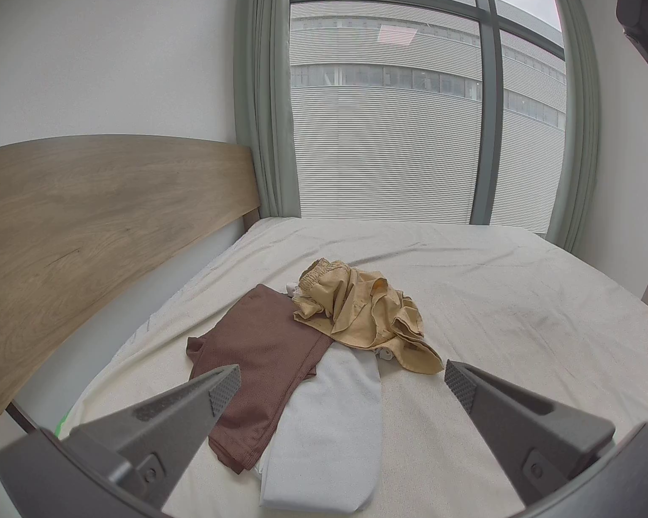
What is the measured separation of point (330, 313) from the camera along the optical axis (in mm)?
460

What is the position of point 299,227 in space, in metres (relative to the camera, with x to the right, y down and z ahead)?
(-0.136, -0.174, 1.207)

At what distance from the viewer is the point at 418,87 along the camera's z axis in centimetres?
114.1

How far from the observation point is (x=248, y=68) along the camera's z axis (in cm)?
101.3

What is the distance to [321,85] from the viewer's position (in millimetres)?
1192

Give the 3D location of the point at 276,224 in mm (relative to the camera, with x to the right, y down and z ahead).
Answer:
(-279, -203, 1259)

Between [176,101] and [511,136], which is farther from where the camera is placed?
[511,136]

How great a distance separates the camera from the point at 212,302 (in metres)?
0.569

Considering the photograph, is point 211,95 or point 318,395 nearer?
point 318,395

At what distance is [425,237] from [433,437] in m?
0.959

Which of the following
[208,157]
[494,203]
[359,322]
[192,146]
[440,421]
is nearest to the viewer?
[440,421]

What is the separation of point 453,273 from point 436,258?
123 mm

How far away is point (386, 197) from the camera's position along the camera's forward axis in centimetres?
143.6

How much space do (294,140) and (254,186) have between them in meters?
0.374

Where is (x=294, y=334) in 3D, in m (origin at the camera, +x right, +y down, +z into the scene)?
(-0.056, 0.143, 0.404)

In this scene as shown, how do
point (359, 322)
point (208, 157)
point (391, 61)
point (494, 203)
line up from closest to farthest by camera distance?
1. point (359, 322)
2. point (208, 157)
3. point (391, 61)
4. point (494, 203)

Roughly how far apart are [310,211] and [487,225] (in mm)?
1266

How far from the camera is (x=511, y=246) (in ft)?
3.046

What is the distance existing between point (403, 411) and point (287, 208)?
1.308 metres

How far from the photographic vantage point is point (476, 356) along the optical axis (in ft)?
1.244

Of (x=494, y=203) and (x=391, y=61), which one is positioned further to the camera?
(x=494, y=203)

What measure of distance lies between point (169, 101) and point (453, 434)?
120.3 centimetres

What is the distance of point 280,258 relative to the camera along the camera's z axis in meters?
0.838
